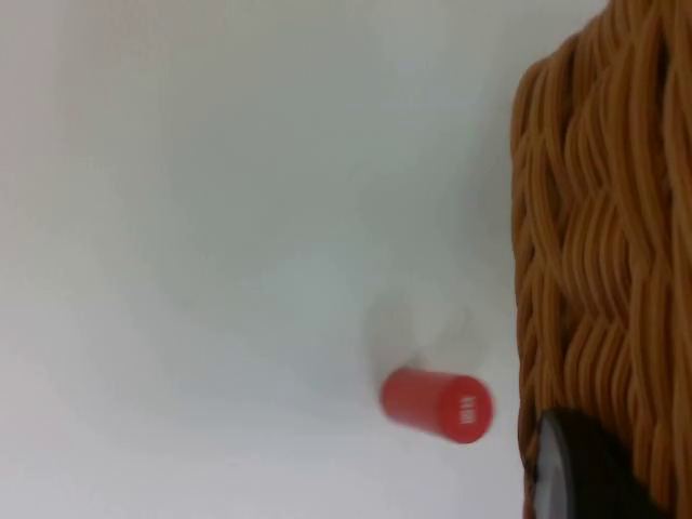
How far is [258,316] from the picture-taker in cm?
31.0

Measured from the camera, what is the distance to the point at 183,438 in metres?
0.29

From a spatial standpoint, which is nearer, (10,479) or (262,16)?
(10,479)

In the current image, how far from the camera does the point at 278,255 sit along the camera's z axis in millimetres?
317

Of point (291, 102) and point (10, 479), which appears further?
point (291, 102)

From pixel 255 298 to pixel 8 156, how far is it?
119 millimetres

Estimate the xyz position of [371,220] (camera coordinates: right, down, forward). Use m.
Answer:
(0.011, -0.026, 0.338)

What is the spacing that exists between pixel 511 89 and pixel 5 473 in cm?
31.6

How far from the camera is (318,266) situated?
32.4 centimetres

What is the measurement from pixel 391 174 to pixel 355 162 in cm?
2.1

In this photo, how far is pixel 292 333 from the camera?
12.42 inches

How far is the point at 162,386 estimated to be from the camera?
290 millimetres

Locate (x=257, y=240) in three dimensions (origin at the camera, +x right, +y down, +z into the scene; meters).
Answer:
(-0.044, -0.015, 0.314)

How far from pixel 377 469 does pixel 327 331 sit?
7.2 centimetres

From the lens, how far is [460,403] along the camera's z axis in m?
0.28

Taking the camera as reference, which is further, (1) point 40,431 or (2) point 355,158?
(2) point 355,158

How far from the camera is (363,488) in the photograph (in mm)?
322

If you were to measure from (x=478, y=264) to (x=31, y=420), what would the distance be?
0.745ft

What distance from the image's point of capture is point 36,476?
0.27 meters

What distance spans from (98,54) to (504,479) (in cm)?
28.8

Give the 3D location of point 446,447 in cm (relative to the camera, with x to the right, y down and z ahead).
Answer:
(4.9, 9.0, 34.2)
